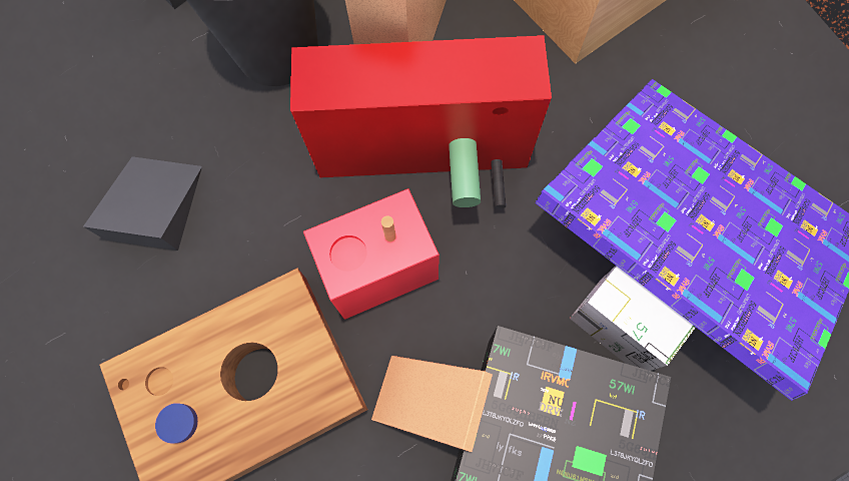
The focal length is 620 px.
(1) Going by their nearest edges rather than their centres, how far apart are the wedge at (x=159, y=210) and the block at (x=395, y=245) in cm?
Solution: 10 cm
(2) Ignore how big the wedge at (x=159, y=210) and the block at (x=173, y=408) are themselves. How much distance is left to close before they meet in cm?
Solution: 6 cm
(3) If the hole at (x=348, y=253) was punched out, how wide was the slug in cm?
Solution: 2 cm
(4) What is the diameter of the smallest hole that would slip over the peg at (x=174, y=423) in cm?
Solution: 2 cm
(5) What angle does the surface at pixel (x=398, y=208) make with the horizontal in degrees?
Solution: 0 deg
